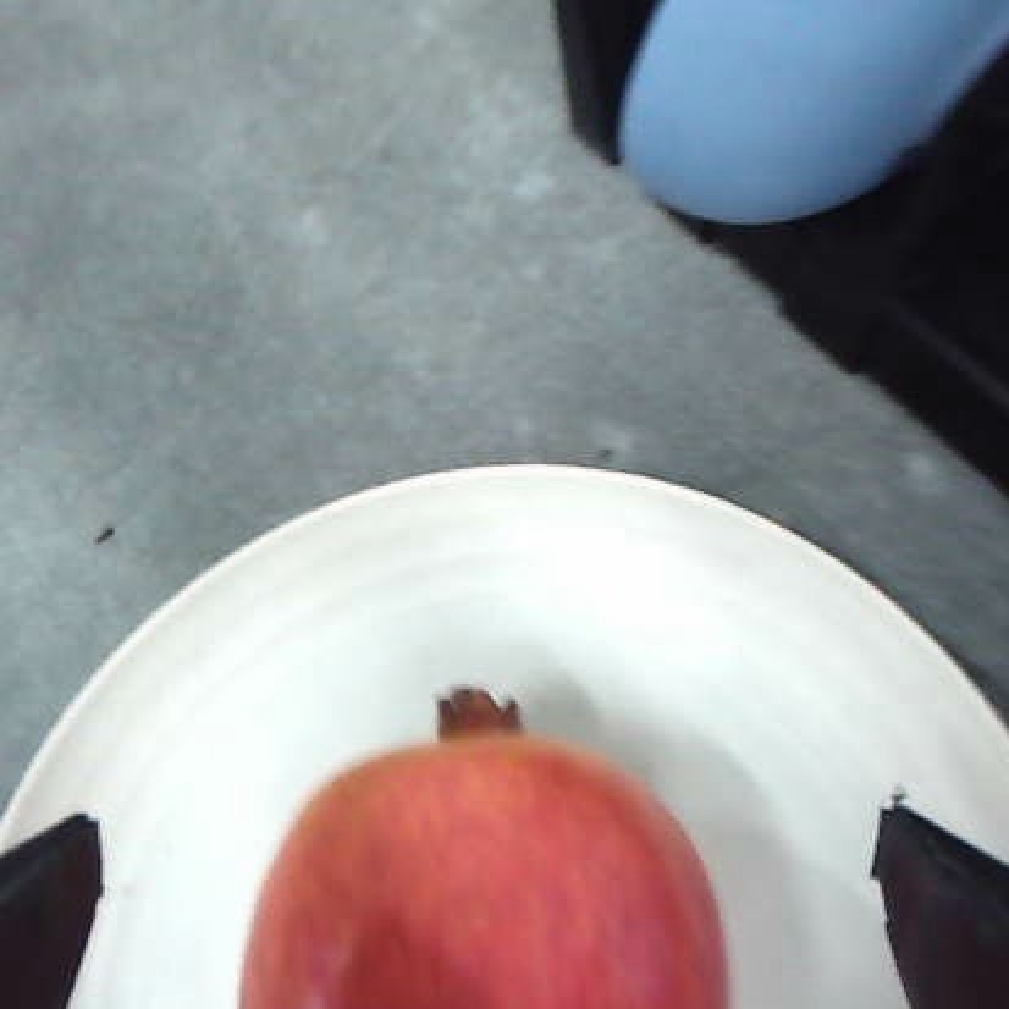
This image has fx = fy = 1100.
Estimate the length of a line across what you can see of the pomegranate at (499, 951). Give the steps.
True size ≈ 6.9 cm
Endpoints: (247, 951), (724, 951)
Size in the image = 724 − 247 = 477 px
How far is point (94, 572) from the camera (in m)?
0.261
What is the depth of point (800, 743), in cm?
21.7
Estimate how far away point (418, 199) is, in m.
0.278
